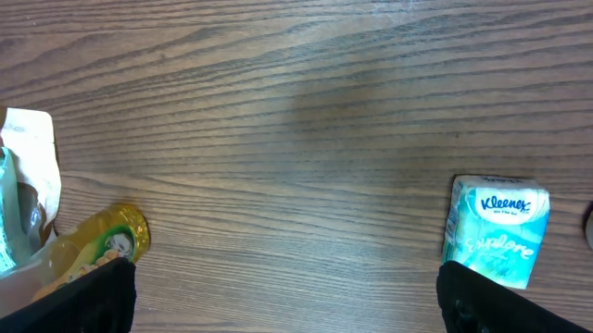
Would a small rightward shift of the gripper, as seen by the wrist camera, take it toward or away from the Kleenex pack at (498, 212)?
toward
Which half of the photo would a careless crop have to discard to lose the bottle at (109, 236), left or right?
left
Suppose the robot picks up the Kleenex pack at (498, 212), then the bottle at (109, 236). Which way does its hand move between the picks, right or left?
left
